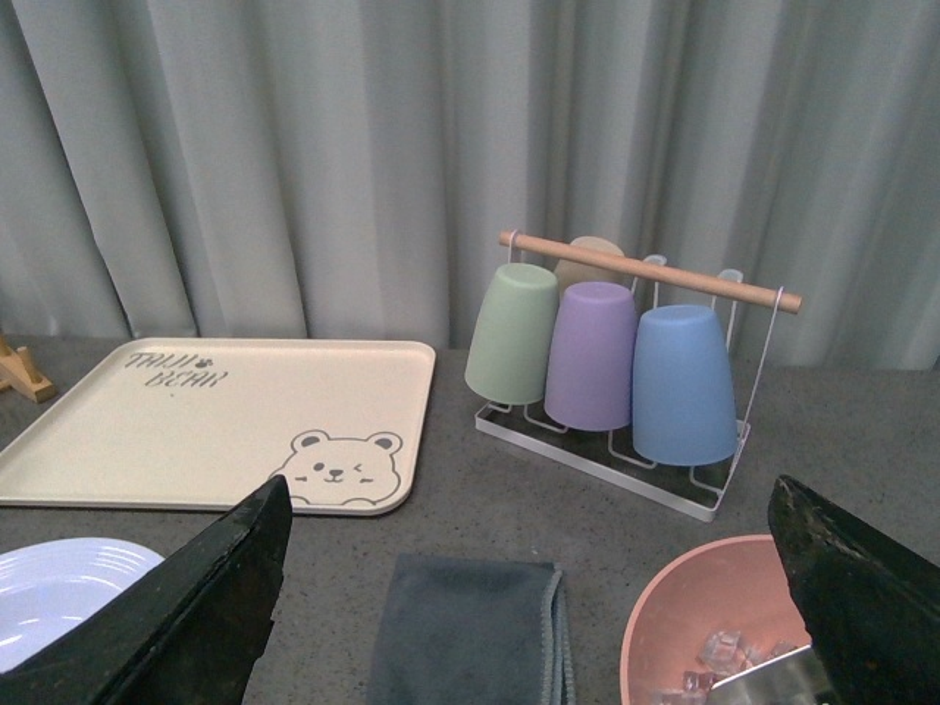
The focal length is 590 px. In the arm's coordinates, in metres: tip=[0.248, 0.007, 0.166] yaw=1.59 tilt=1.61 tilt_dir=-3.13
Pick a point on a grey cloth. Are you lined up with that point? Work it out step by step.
Grey cloth: at (470, 630)
Where the gripper would land if lowered straight down: below the picture
Error right in the picture ~ -0.016 m
Error up in the picture ~ 0.172 m
Picture right, in the arm's axes = (cos(yaw), sin(yaw)) = (cos(1.59), sin(1.59)) = (-0.019, 1.000)
Picture up, in the arm's axes = (-sin(yaw), cos(yaw)) = (-1.000, -0.019)
Move = error right * picture right + error up * picture up = -0.016 * (-0.019, 1.000) + 0.172 * (-1.000, -0.019) = (-0.172, -0.019) m
New position = tip + move = (0.248, 0.007) + (-0.172, -0.019) = (0.076, -0.012) m
Length of the move = sqrt((-0.172)**2 + (-0.019)**2) = 0.173 m
Lined up (within 0.02 m)? 0.173 >= 0.02, so no
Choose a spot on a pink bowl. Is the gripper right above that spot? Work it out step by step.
Pink bowl: at (718, 616)
Where the gripper would land if lowered straight down: below the picture
Error right in the picture ~ 0.129 m
Error up in the picture ~ 0.148 m
Picture right, in the arm's axes = (cos(yaw), sin(yaw)) = (cos(1.59), sin(1.59)) = (-0.019, 1.000)
Picture up, in the arm's axes = (-sin(yaw), cos(yaw)) = (-1.000, -0.019)
Move = error right * picture right + error up * picture up = 0.129 * (-0.019, 1.000) + 0.148 * (-1.000, -0.019) = (-0.150, 0.126) m
New position = tip + move = (0.248, 0.007) + (-0.150, 0.126) = (0.098, 0.133) m
Length of the move = sqrt((-0.150)**2 + 0.126**2) = 0.196 m
Lined up (within 0.02 m)? 0.196 >= 0.02, so no
